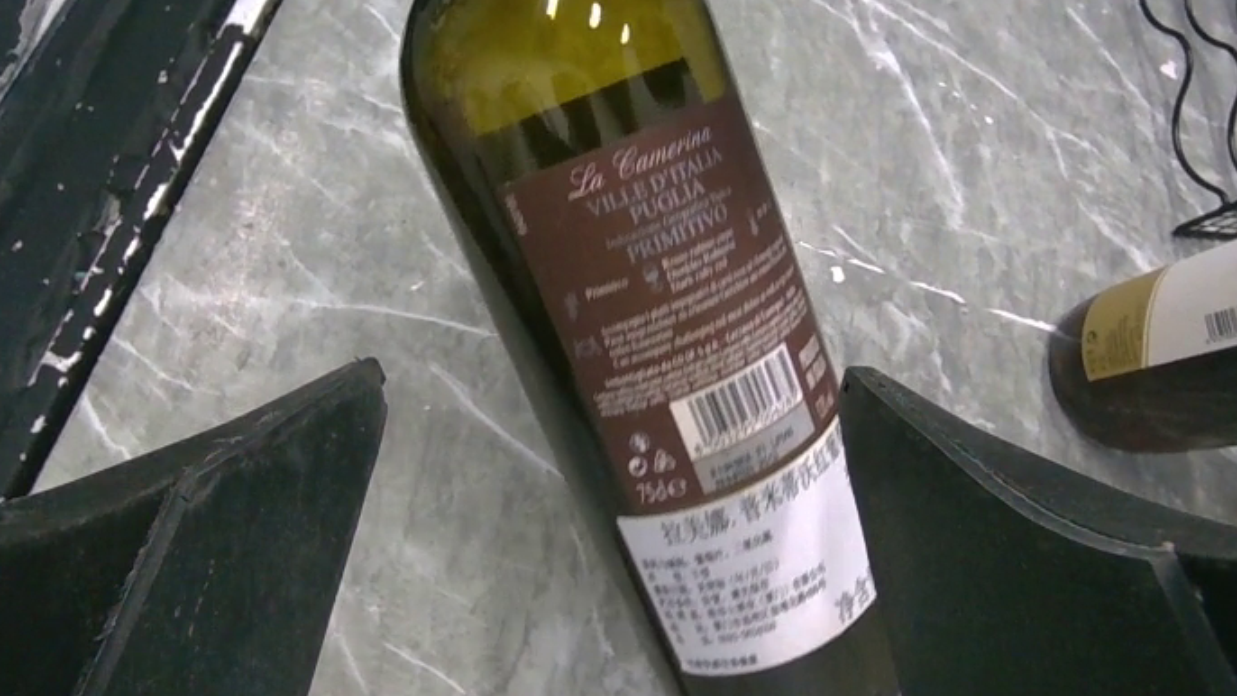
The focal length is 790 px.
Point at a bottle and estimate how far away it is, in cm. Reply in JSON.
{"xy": [572, 94], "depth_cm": 15.3}
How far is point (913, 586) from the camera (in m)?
0.11
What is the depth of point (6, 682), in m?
0.06
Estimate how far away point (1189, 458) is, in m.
0.36
